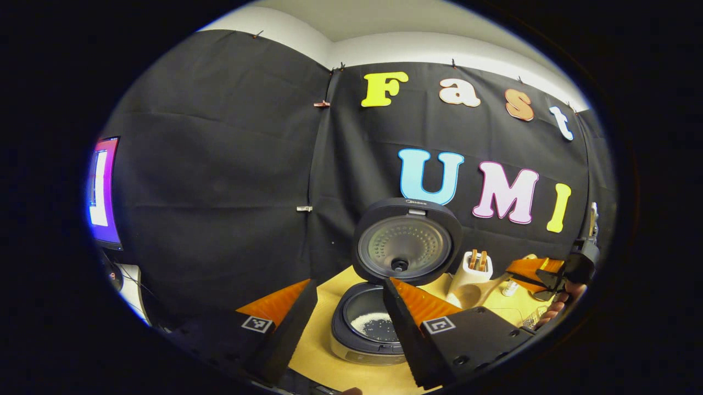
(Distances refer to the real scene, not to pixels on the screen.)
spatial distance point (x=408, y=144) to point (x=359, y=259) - 27.6 inches
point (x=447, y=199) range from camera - 30.4 inches
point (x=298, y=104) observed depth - 32.6 inches
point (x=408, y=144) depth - 32.5 inches
